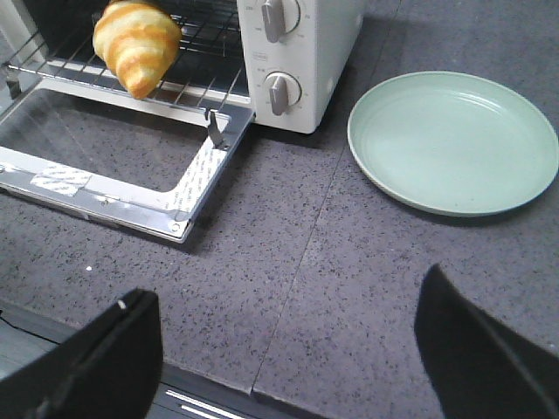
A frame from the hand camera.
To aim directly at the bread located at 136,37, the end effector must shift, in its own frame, up.
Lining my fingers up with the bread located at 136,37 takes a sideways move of 13.3 centimeters left.
